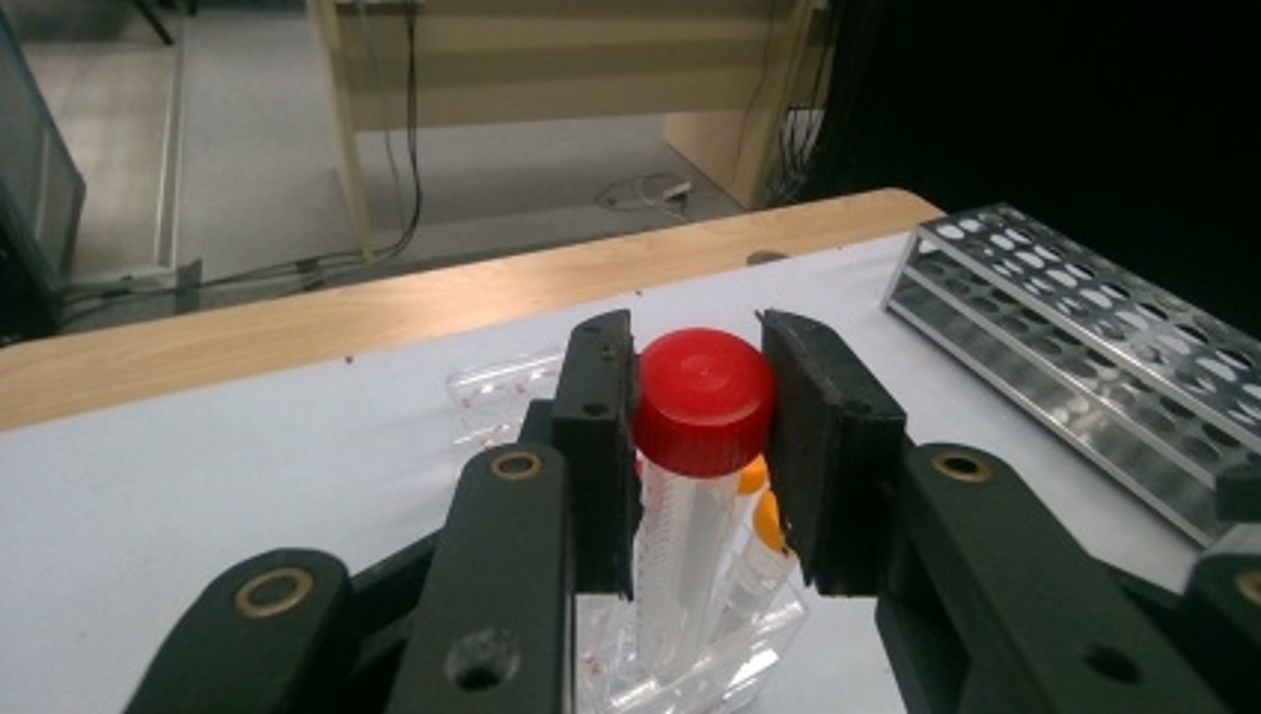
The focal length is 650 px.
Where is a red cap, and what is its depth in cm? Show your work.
Location: (706, 400)
Edges: (642, 399), (772, 407)
Size in the image = √((772 − 642)² + (407 − 399)²) = 130 px
Physical size ≈ 2.0 cm
Depth = focal length × physical size / size in the image = 650 × 2.0 / 130 = 10.0 cm
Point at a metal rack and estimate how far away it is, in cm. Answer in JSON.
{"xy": [1087, 337], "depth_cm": 36.6}
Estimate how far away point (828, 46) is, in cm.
170.0
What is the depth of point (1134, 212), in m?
0.984
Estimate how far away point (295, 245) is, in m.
1.635
